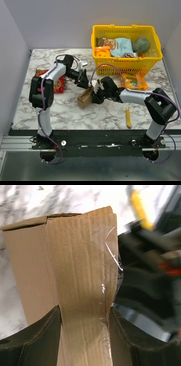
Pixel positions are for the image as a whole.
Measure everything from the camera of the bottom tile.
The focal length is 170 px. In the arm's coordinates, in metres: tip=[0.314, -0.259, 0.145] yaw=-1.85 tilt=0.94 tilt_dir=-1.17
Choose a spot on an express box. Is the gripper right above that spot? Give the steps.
Express box: pixel (75, 257)
Going straight down, the gripper lands at: (85, 310)
Error right in the image ≈ -0.015 m
Error up in the image ≈ 0.050 m
Image right, in the arm's axes = (cos(yaw), sin(yaw)) = (cos(-1.85), sin(-1.85)) = (-0.276, -0.961)
Image up, in the arm's axes = (-sin(yaw), cos(yaw)) = (0.961, -0.276)
Move = error right * image right + error up * image up = -0.015 * (-0.276, -0.961) + 0.050 * (0.961, -0.276) = (0.052, 0.001) m
New position = tip + move = (0.314, -0.259) + (0.052, 0.001) = (0.366, -0.258) m
Length of the move = sqrt(0.052^2 + 0.001^2) = 0.052 m
Lined up (within 0.02 m)? 0.052 >= 0.02, so no
